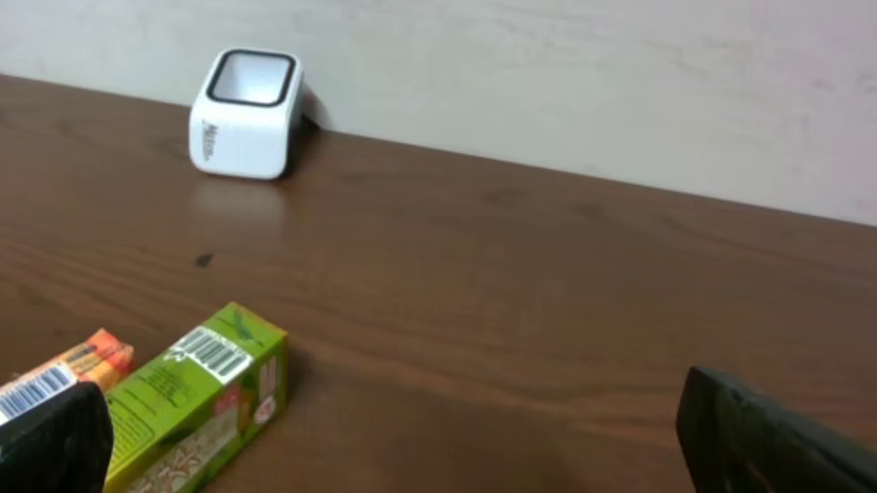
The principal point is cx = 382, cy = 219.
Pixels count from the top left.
In the camera frame (x right, y down, z forward), what are the coordinates of the barcode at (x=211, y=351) if the origin is placed at the point where the gripper's fingertips meet? Use cm.
(-7.6, 2.4, 15.5)
In cm, how far is the orange packet from the fingertips along x, y and z, given camera axes x right, y down, z forward? Positive values mean it lies in that axis's positive direction from the fingertips.
(-12.3, 2.6, 14.7)
